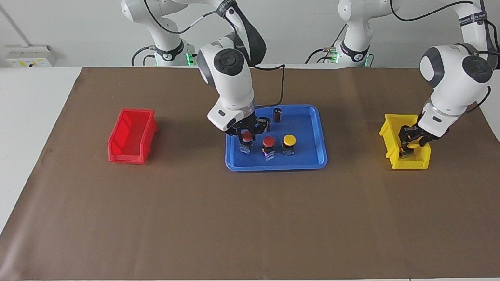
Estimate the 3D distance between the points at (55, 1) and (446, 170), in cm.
203.1
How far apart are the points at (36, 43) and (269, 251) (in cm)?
194.1
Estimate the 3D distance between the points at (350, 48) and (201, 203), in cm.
89.9
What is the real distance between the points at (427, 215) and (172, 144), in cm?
84.1
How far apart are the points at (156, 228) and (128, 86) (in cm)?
59.9
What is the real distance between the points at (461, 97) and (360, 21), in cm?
56.6
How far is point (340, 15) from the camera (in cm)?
112.9
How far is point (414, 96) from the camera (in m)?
1.168
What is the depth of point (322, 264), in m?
0.805
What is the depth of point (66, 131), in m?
1.043
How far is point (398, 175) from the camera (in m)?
0.965
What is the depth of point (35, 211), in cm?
87.5
